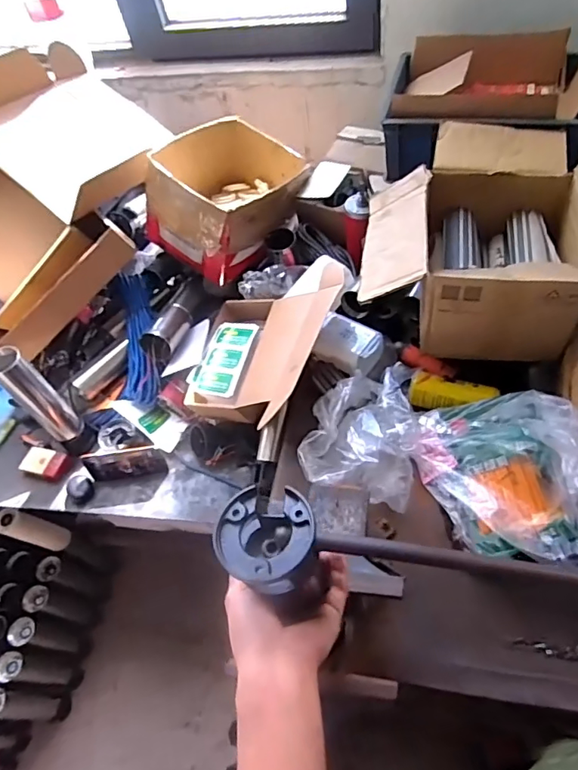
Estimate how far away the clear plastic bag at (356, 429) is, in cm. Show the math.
Opposite edges: (396, 364), (396, 512)
Actual span ~ 26.1 cm
Span in pixels = 512 - 364 = 148 px
Focal length ~ 510 px
Depth = focal length * actual span / span in pixels = 510 * 26.1 / 148 = 89.9 cm
